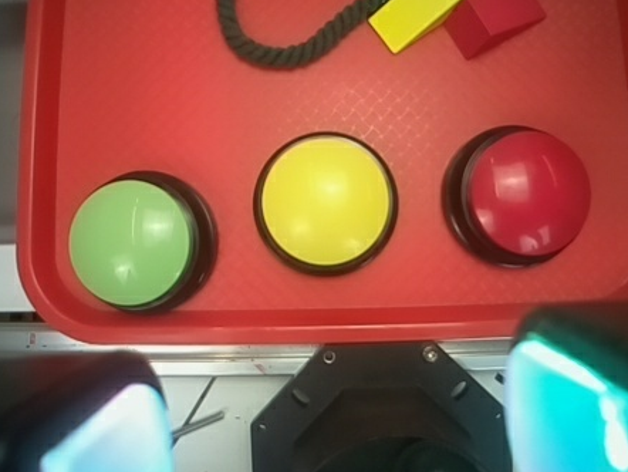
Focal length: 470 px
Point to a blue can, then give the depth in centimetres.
no blue can in this image
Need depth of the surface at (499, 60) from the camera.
29.6 centimeters
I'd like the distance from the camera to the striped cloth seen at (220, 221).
not found
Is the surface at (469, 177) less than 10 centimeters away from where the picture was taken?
no
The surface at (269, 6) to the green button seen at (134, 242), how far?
17.6 centimeters
